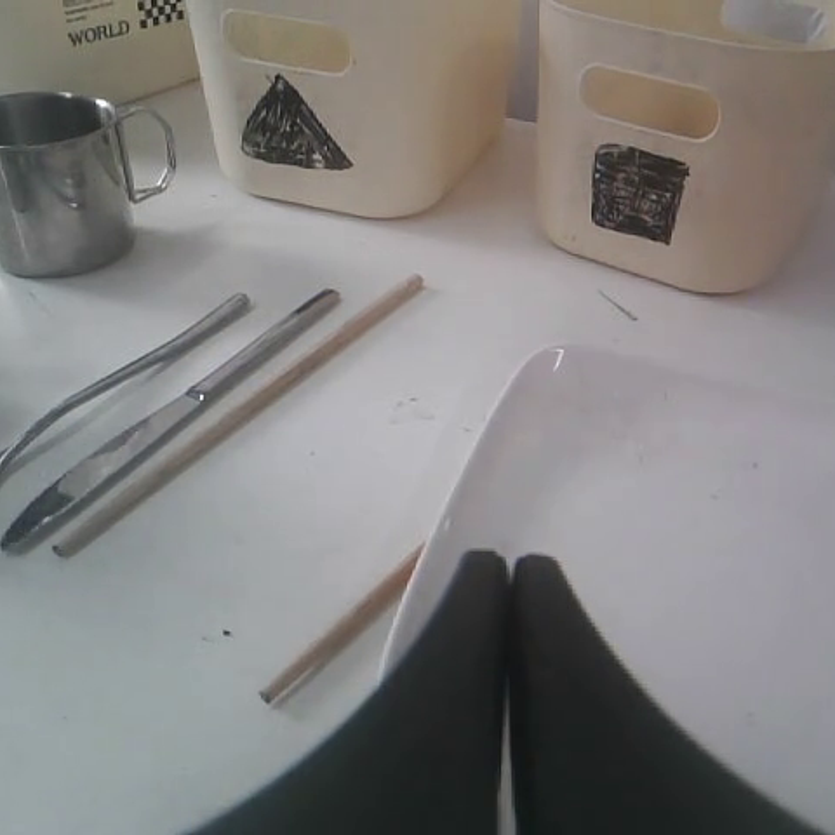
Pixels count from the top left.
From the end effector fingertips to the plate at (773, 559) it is 26 centimeters.
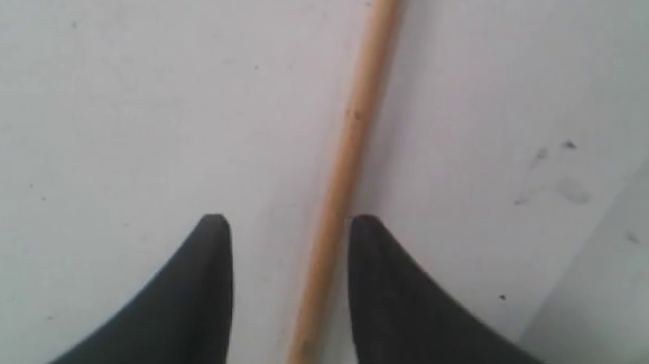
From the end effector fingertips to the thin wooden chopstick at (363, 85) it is 6 centimeters.
